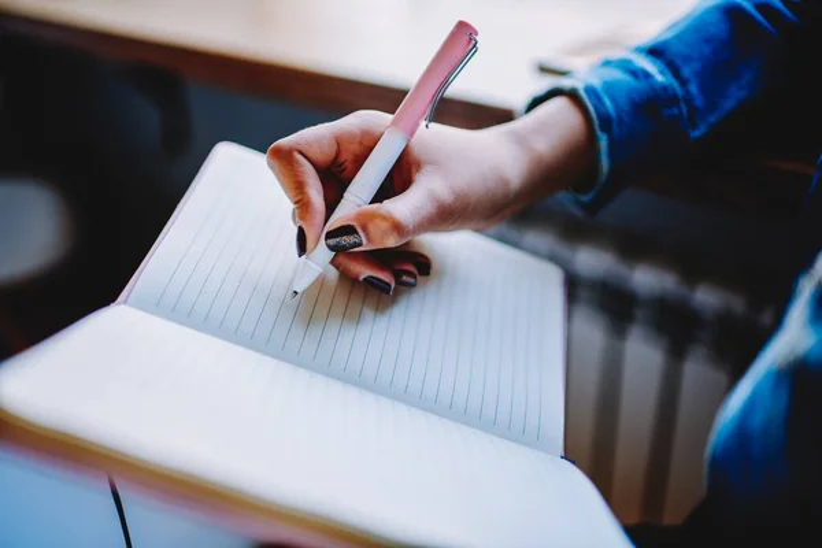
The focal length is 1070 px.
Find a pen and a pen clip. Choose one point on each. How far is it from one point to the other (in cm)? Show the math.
Pen: pixel (393, 141), depth: about 48.2 cm
Pen clip: pixel (452, 77), depth: about 48.2 cm
Gap across the image: about 3.9 cm
Depth gap = 48.2 - 48.2 = 0.0 cm
Straight-line distance = sqrt(gap across the image^2 + depth gap^2) = sqrt(3.9^2 + 0.0^2) = 3.9 cm
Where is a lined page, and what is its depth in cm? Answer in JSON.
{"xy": [358, 326], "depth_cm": 47.2}
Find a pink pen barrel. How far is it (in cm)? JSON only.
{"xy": [433, 78], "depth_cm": 47.5}
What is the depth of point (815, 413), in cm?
38.8
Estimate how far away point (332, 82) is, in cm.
64.3
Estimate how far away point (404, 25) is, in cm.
71.9
